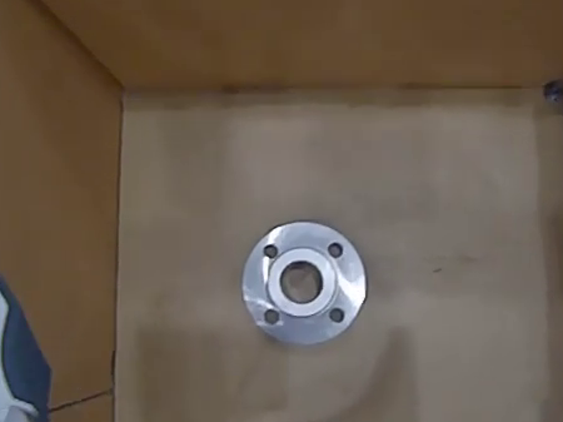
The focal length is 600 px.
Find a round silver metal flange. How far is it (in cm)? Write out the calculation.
Location: (305, 286)
Opposite edges: (242, 283), (365, 283)
Span in the image = 365 - 242 = 123 px
Real span ≈ 5.7 cm
Depth = focal length * real span / span in the image = 600 * 5.7 / 123 = 27.8 cm
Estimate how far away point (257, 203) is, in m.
0.28
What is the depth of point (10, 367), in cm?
9.8
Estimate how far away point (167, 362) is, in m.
0.28
